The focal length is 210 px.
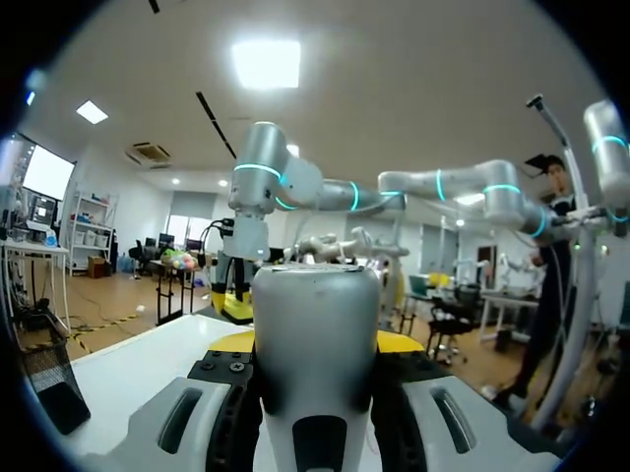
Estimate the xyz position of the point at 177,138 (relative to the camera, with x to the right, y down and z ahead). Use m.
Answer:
(-2.315, -1.716, 2.486)

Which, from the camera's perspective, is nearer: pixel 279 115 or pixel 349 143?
pixel 279 115

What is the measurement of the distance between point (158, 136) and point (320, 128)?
8.754 ft

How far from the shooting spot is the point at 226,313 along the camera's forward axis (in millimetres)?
364

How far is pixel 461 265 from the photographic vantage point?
4.26 meters

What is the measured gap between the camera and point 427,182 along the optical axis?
0.57 metres

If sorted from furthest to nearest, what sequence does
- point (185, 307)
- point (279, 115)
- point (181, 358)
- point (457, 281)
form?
point (457, 281) → point (185, 307) → point (279, 115) → point (181, 358)

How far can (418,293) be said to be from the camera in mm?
2176

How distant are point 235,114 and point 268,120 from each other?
44.0cm

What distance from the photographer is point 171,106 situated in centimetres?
171.8

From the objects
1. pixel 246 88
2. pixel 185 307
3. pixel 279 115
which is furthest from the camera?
pixel 185 307

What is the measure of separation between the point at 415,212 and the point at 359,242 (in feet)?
11.94

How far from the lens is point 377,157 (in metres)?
2.96

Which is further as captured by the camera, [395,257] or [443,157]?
[443,157]

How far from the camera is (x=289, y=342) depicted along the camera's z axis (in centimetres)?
6.6

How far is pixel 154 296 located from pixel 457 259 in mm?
6499

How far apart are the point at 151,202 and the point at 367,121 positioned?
5269 mm

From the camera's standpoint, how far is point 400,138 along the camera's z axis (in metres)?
2.35

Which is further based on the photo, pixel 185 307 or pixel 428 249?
pixel 428 249

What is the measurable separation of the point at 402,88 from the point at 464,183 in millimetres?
1743

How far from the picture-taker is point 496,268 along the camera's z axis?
396.2cm

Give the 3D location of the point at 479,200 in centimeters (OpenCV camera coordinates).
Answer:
(335.9, -91.4, 337.8)

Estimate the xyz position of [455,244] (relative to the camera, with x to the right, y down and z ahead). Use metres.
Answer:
(3.427, 0.023, 4.504)
